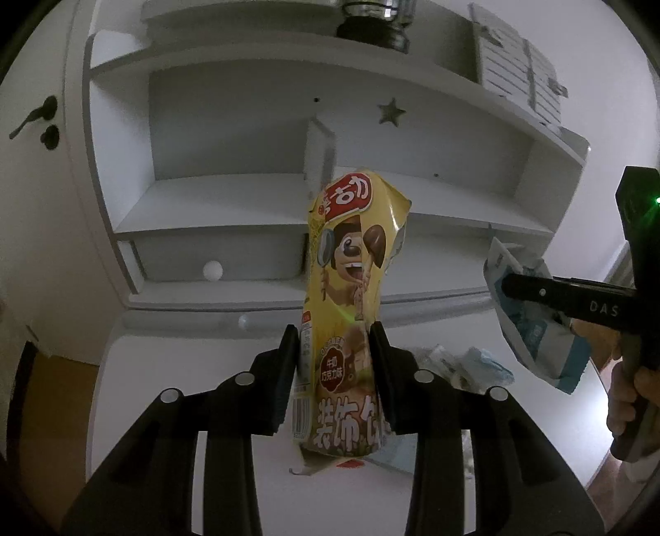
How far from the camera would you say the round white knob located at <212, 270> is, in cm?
28.3 cm from the camera.
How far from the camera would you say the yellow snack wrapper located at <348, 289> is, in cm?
It's about 10.1 cm away.
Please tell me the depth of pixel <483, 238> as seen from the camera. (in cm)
The depth is 49.8 cm.
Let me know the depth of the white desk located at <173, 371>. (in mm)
I'd say 188 mm.
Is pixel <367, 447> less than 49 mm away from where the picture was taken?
No.
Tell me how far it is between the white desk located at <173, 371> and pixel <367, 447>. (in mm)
My estimate is 201 mm.
